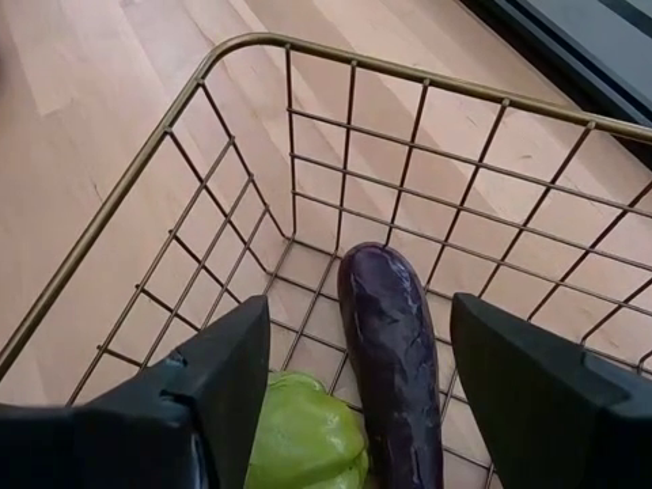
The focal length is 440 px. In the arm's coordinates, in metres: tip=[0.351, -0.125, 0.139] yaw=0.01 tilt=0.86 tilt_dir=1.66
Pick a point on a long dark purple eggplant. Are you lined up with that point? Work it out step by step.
Long dark purple eggplant: pixel (394, 356)
Spot straight below the gripper: (356, 391)
Error right in the image ≈ 0.016 m
Error up in the image ≈ 0.012 m
Image right, in the arm's axes = (cos(yaw), sin(yaw)) = (cos(0.01), sin(0.01)) = (1.000, 0.010)
Image up, in the arm's axes = (-sin(yaw), cos(yaw)) = (-0.010, 1.000)
Move = error right × image right + error up × image up = 0.016 × (1.000, 0.010) + 0.012 × (-0.010, 1.000) = (0.016, 0.012) m
Goal = tip + move = (0.351, -0.125) + (0.016, 0.012) = (0.367, -0.113) m
Length of the move = √(0.016² + 0.012²) = 0.02000 m
Lined up (within 0.02 m)? 0.02000 ≥ 0.02, so no
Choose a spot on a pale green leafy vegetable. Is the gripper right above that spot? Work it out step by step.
Pale green leafy vegetable: pixel (294, 442)
Spot straight below the gripper: (356, 391)
Error right in the image ≈ -0.025 m
Error up in the image ≈ -0.022 m
Image right, in the arm's axes = (cos(yaw), sin(yaw)) = (cos(0.01), sin(0.01)) = (1.000, 0.010)
Image up, in the arm's axes = (-sin(yaw), cos(yaw)) = (-0.010, 1.000)
Move = error right × image right + error up × image up = -0.025 × (1.000, 0.010) + (-0.022) × (-0.010, 1.000) = (-0.025, -0.022) m
Goal = tip + move = (0.351, -0.125) + (-0.025, -0.022) = (0.326, -0.147) m
Length of the move = √((-0.025)² + (-0.022)²) = 0.033 m
Lined up (within 0.02 m)? 0.033 ≥ 0.02, so no
